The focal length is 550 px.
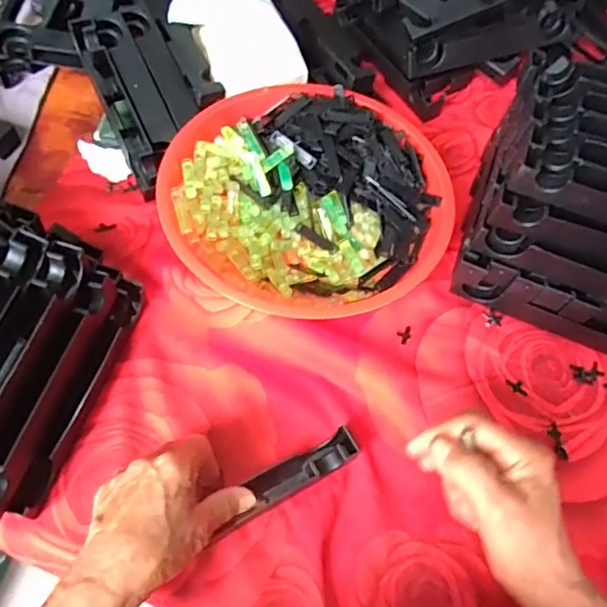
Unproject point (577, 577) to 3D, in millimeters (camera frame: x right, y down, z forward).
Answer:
(156, 156, 315)

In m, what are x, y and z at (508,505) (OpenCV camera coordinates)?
(0.117, 0.114, 0.313)

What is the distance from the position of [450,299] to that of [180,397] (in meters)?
0.26

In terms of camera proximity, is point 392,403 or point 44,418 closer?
point 44,418

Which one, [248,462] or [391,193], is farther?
[391,193]

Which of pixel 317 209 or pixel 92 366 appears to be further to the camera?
pixel 317 209

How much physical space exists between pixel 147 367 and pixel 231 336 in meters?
0.08

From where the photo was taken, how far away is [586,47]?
68.4 centimetres

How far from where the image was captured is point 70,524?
0.41 metres

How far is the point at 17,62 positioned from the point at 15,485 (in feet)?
1.54

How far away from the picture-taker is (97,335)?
0.45 meters

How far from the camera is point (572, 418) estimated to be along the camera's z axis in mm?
481

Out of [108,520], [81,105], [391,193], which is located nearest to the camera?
[108,520]

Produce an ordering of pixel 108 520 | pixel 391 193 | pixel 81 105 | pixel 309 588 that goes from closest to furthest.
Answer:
pixel 108 520 → pixel 309 588 → pixel 391 193 → pixel 81 105

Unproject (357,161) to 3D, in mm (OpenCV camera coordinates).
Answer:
(50, -131, 508)

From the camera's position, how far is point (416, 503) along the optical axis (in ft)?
1.42

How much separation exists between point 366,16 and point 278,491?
57.3 cm

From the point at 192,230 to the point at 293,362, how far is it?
142 mm

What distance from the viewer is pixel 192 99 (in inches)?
22.37

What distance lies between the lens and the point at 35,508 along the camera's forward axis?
405 millimetres

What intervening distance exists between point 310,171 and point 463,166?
205mm

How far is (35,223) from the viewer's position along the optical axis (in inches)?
18.49

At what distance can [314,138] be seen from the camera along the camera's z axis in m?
0.50
